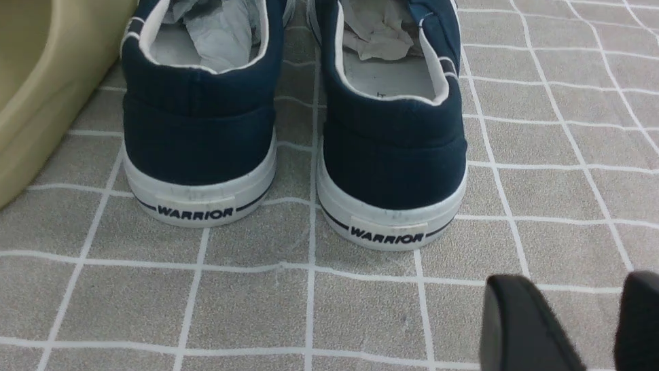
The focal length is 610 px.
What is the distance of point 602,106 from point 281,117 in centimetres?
20.1

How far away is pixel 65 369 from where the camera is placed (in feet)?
0.749

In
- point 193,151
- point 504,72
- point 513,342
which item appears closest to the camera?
point 513,342

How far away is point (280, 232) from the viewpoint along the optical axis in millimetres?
287

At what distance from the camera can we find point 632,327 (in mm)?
118

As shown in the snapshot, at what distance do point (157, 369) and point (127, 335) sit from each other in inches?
0.78

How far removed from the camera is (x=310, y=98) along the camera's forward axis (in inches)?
14.31

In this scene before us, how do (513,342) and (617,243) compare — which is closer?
(513,342)

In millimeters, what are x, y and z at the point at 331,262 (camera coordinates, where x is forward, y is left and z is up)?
(277, -1, -35)

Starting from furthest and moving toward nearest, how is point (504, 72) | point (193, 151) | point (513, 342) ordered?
1. point (504, 72)
2. point (193, 151)
3. point (513, 342)

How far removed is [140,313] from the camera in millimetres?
249

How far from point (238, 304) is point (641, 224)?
8.09 inches

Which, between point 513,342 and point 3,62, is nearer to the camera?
point 513,342

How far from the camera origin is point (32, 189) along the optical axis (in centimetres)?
28.9

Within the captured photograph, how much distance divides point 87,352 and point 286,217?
10.5 cm

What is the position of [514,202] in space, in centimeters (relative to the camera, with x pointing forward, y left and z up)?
(31.8, -9.5, -0.8)

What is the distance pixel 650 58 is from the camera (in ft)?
1.420

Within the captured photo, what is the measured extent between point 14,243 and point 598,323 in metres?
0.255

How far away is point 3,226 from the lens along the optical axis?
27.4 cm

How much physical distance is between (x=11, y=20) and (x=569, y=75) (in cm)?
34.5

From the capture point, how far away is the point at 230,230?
0.285m

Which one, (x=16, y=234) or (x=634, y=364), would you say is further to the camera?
(x=16, y=234)

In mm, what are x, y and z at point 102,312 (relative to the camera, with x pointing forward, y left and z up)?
(247, 91, -51)
